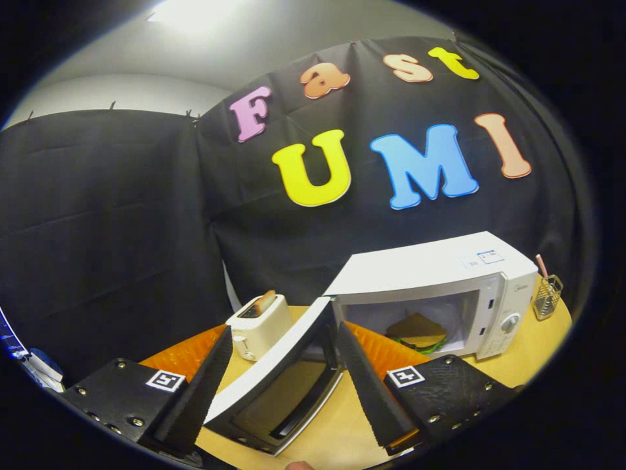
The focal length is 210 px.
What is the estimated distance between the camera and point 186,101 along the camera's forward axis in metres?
1.240

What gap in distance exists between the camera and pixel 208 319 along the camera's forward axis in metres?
0.850

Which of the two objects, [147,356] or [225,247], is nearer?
[147,356]

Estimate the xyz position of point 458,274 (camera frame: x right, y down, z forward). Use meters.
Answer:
(0.246, 0.070, 0.290)

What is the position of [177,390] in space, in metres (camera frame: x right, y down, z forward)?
(-0.051, 0.071, 0.049)

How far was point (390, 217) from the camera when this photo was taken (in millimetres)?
737

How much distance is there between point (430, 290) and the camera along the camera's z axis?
0.970ft

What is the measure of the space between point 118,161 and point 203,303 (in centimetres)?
86.2

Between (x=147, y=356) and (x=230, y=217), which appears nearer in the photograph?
(x=147, y=356)

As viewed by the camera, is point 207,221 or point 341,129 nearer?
point 341,129

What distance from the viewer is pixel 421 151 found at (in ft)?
2.093

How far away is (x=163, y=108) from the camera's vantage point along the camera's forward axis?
1.016 m

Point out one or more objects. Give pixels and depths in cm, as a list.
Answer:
- door [272, 382]: 18.1 cm

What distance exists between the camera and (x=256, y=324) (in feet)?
1.553

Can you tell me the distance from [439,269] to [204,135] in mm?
1311

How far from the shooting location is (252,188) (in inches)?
36.57

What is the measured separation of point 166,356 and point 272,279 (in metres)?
0.895

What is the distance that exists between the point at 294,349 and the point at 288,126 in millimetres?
929
